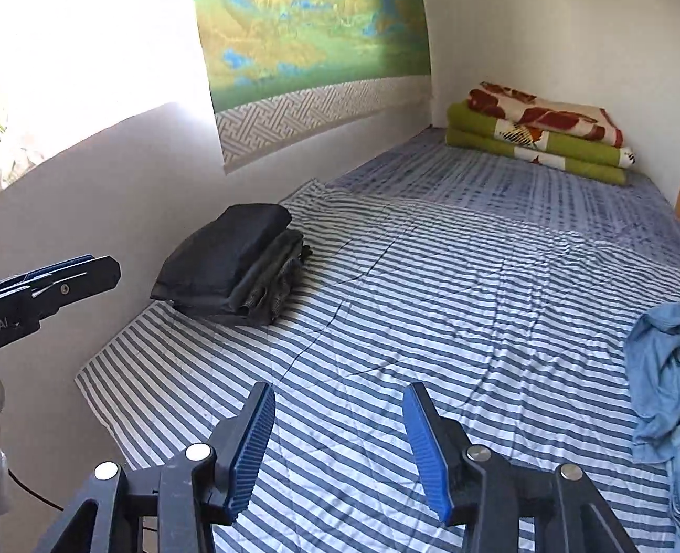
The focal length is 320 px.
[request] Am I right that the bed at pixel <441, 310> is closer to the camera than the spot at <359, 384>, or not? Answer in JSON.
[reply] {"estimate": false}
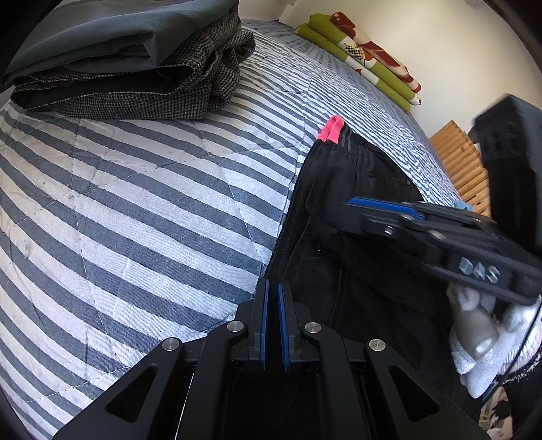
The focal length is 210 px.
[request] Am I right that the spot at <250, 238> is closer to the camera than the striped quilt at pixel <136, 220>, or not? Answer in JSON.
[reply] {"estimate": false}
